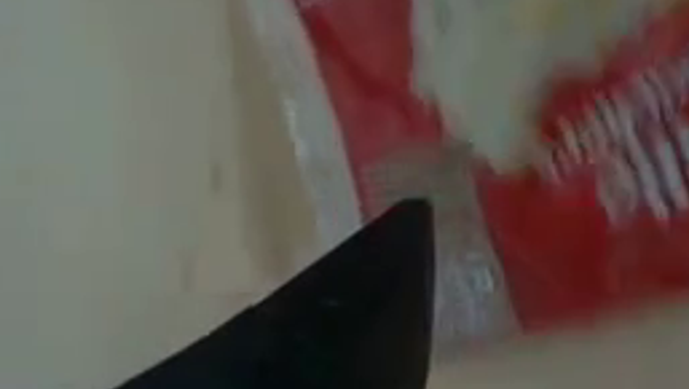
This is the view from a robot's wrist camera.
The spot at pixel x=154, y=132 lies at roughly 21.4 centimeters from the camera.
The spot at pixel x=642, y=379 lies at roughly 17.4 centimeters from the camera.
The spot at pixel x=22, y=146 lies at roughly 22.4 centimeters from the camera.
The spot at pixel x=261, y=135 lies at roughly 20.5 centimeters from the camera.
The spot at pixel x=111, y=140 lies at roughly 21.7 centimeters from the camera.
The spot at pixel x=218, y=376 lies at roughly 6.8 centimeters from the camera.
